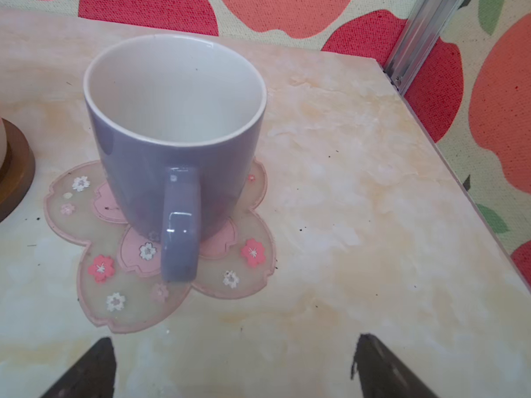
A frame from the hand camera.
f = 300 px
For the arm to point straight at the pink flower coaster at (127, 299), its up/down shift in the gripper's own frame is 0.04 metres down.
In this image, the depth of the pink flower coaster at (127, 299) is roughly 0.16 metres.
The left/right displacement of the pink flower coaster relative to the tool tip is 0.06 metres left.
